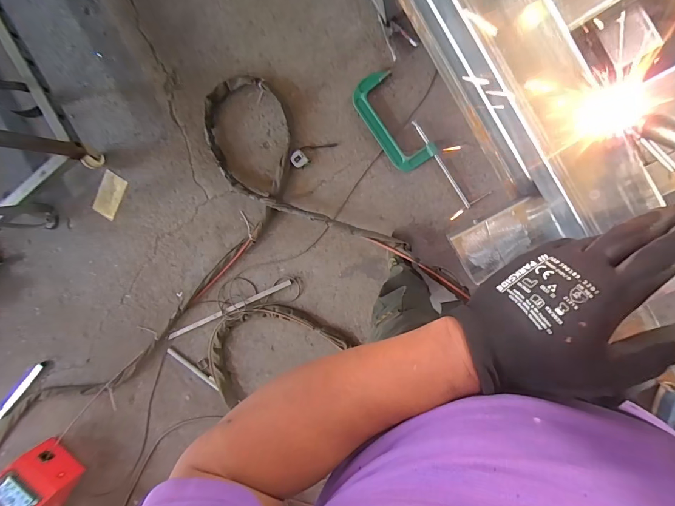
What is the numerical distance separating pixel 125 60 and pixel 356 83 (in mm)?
867

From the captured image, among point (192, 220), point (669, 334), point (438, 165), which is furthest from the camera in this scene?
point (192, 220)

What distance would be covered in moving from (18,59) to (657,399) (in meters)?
1.74

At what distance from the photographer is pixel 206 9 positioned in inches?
47.70

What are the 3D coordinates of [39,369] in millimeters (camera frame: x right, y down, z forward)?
(-1213, 474, 1434)

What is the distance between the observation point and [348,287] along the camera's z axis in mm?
1284

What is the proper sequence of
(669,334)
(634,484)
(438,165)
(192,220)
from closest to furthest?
(634,484) → (669,334) → (438,165) → (192,220)

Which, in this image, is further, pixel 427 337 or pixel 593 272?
pixel 427 337

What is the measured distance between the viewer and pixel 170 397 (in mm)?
1446

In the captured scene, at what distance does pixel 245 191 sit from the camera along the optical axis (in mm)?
1231

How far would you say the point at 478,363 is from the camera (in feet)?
0.84

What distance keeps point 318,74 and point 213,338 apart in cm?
103.9

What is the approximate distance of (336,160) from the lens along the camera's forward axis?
121.3cm

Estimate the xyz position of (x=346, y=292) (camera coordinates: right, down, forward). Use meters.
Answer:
(0.034, 0.143, 1.288)

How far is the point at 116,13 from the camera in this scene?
50.30 inches

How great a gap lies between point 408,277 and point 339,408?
0.78 m

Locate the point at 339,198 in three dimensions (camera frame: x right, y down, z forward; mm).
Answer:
(5, -192, 1232)

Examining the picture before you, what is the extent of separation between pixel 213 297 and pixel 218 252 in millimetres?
175

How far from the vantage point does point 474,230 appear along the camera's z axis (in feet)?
1.22

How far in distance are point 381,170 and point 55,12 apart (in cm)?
132.6

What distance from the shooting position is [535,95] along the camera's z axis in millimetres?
289

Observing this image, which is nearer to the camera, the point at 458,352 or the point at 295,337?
the point at 458,352

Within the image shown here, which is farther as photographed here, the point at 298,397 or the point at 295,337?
the point at 295,337
